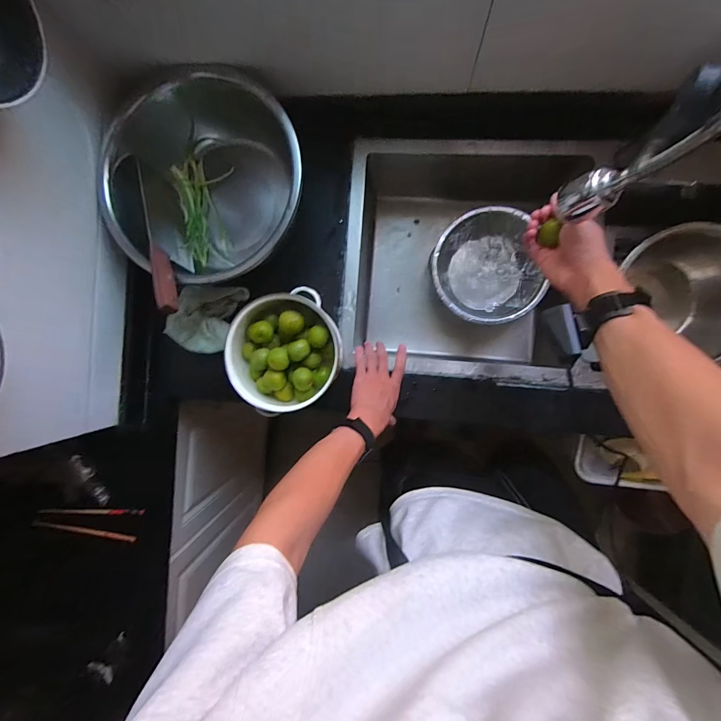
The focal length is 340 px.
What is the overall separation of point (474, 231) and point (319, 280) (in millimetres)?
334

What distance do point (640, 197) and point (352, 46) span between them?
611 millimetres

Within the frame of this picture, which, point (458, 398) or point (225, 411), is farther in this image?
point (225, 411)

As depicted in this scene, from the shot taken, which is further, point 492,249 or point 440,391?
point 492,249

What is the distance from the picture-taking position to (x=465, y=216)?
0.701 meters

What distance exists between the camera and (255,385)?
0.634 meters

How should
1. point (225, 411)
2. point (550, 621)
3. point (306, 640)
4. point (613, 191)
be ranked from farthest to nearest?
1. point (225, 411)
2. point (613, 191)
3. point (550, 621)
4. point (306, 640)

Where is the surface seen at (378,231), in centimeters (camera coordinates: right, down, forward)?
(4.3, -30.3, 80.3)

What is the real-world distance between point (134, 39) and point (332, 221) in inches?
15.39

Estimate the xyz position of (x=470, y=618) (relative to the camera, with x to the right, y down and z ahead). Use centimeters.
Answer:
(10.4, 24.4, 32.4)

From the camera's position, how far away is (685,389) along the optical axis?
0.293m

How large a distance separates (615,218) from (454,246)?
0.338m

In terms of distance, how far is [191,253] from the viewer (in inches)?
25.00

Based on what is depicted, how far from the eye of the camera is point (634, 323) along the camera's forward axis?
35.5 centimetres

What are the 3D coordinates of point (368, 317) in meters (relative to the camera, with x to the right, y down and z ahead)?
(0.019, -0.102, 0.814)

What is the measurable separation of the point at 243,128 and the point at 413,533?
0.698 metres

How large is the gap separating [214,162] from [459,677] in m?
0.796

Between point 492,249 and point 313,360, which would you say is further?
point 492,249

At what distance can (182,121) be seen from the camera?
628mm

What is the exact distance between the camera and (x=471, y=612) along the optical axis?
0.327 meters

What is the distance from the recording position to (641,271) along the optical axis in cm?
68.7

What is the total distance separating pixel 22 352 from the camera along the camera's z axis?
0.458 meters

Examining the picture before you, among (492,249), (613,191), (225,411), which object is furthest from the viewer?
(225,411)
